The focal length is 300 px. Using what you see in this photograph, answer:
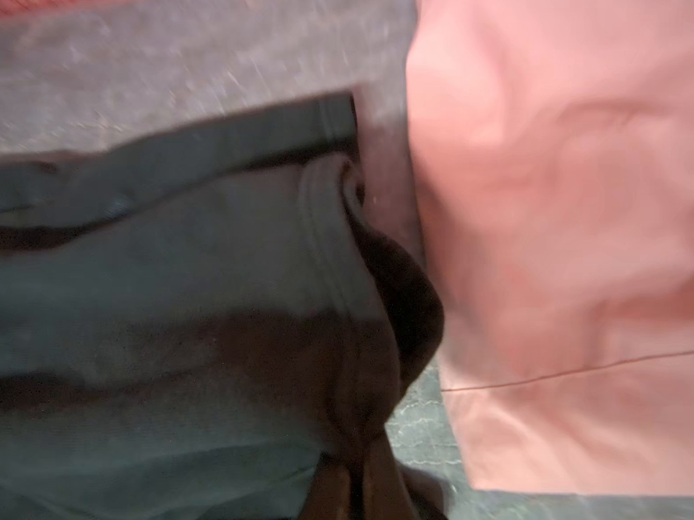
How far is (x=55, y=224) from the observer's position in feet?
0.707

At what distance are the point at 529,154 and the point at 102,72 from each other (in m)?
0.358

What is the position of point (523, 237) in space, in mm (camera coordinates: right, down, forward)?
(83, -10, 141)

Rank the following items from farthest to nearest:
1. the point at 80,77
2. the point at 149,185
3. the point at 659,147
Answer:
the point at 80,77 > the point at 149,185 > the point at 659,147

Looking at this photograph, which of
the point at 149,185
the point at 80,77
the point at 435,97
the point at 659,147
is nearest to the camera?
the point at 659,147

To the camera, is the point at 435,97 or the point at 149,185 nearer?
the point at 435,97

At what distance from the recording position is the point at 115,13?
0.931 feet

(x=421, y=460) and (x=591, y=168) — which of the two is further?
(x=421, y=460)

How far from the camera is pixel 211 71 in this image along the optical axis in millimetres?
247

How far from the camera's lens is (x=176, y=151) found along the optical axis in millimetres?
212

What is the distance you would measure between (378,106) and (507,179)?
0.342 feet

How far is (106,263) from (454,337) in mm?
201

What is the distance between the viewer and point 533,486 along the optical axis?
0.416ft

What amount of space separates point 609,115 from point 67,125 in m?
0.403

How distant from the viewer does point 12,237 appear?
0.708 feet

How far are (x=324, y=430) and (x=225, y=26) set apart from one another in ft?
0.991

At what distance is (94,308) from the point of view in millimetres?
180

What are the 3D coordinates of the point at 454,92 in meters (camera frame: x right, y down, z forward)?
(0.065, -0.094, 0.177)

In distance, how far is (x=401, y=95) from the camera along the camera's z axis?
0.680 ft

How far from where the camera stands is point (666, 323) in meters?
0.120

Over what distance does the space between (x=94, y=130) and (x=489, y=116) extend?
1.042ft

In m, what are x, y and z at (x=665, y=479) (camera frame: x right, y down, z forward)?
(0.124, 0.080, 0.117)
